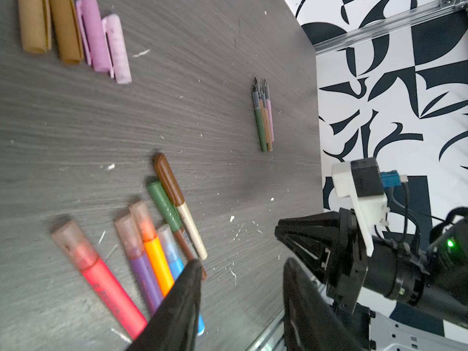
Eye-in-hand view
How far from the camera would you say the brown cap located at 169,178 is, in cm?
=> 23.6 cm.
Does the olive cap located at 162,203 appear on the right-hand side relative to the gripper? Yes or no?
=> No.
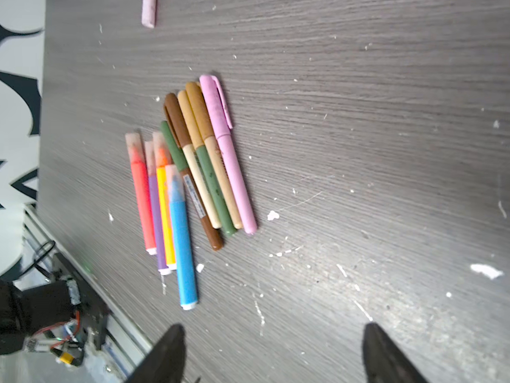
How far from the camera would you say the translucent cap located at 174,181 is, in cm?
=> 28.7 cm.
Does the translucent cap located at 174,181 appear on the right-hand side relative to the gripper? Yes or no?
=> No.
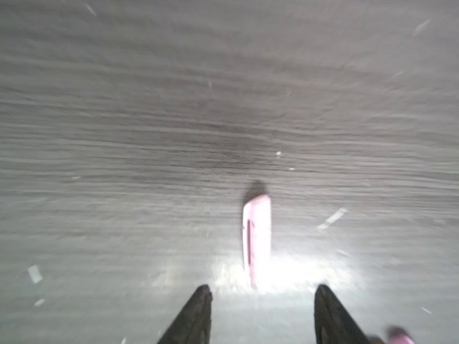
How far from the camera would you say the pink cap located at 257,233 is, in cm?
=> 13.6 cm.
